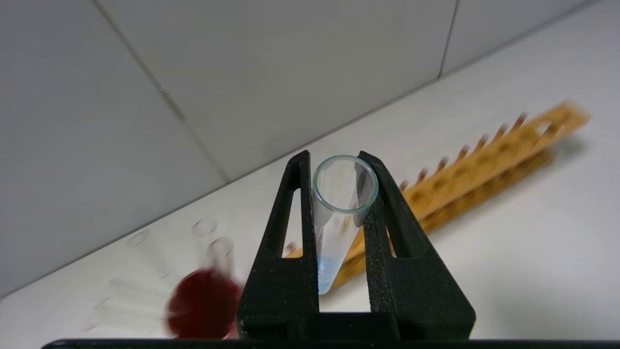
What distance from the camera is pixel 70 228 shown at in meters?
0.424

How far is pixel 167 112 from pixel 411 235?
13.32 inches

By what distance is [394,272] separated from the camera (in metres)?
0.076

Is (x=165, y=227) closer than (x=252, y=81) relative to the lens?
No

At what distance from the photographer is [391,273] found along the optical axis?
0.076m

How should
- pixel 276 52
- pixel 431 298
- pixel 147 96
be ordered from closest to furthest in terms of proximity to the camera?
pixel 431 298, pixel 147 96, pixel 276 52

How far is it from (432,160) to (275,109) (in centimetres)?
24.2

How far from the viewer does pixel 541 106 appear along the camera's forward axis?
0.483 meters

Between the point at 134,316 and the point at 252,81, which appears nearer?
the point at 252,81

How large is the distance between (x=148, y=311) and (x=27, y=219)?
18.8 cm

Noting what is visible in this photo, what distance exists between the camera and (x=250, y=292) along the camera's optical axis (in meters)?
0.073

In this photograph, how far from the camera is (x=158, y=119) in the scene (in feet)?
1.174

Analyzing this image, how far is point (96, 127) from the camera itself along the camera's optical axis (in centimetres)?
33.1

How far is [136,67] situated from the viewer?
0.301 meters

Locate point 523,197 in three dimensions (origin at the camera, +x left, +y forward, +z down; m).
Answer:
(-0.288, 0.411, 0.033)

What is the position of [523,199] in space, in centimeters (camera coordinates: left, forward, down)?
(-28.6, 41.0, 3.6)

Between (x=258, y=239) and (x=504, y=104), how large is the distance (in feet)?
1.439
